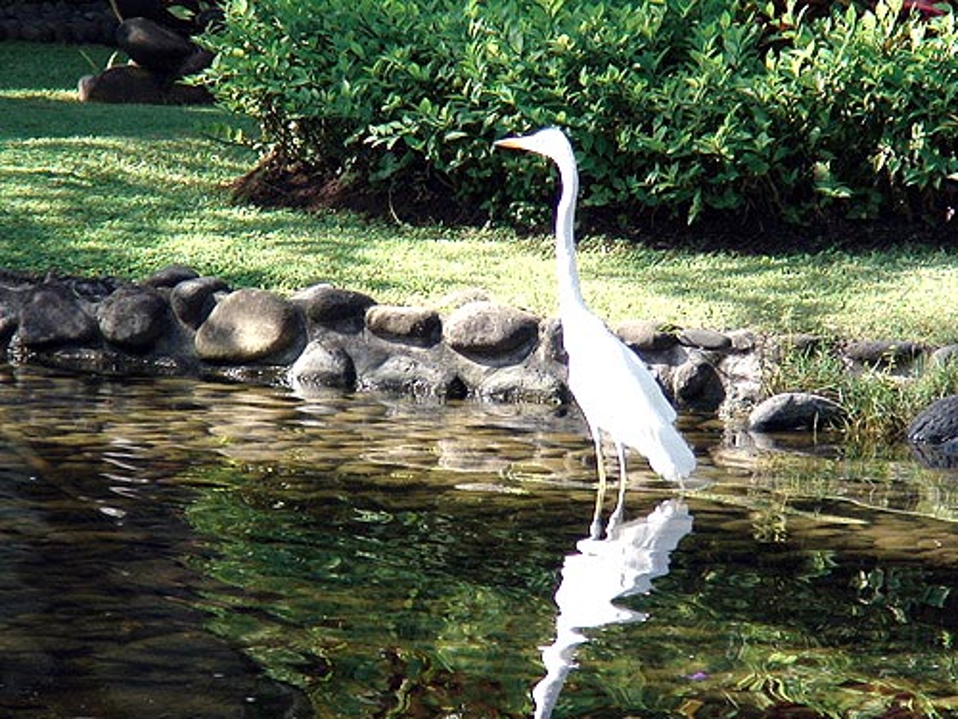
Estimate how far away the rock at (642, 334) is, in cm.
1459.4
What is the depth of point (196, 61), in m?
28.57
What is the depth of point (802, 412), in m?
13.77
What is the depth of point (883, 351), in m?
14.20
